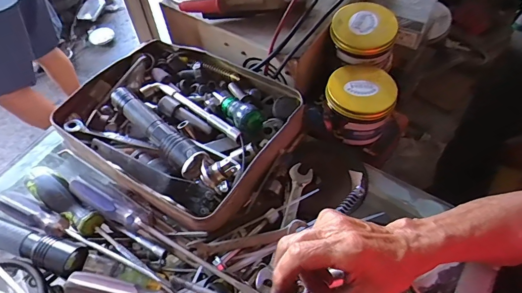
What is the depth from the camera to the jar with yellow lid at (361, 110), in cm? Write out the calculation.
Edges: (361, 65), (361, 146)
Real size across the line of sight: about 10.2 cm
Size in the image = 146 - 65 = 81 px
Focal length: about 370 px
Distance from the camera = focal length * real size / size in the image = 370 * 10.2 / 81 = 46.6 cm
